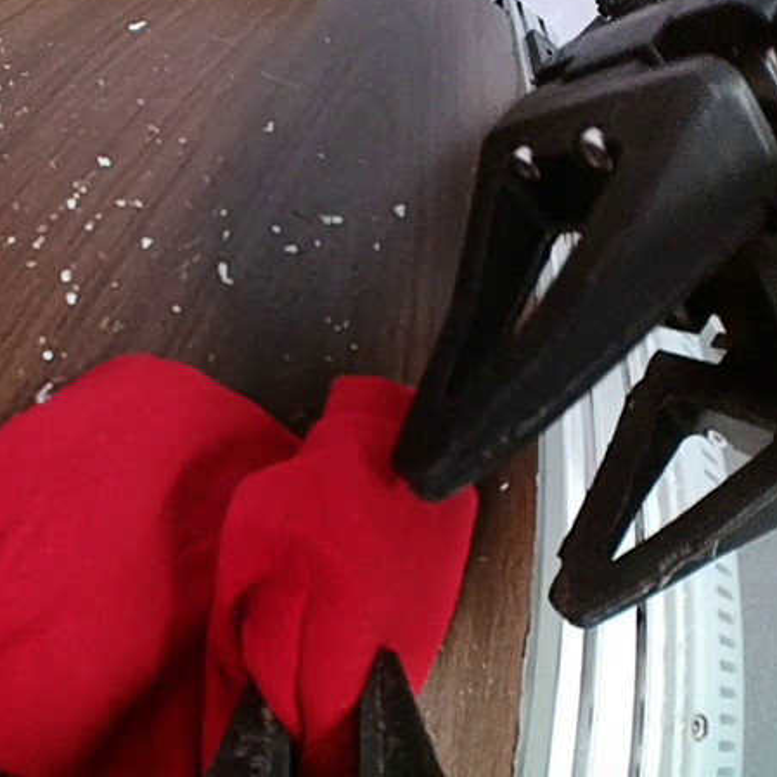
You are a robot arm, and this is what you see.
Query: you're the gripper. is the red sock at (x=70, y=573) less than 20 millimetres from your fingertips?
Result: no
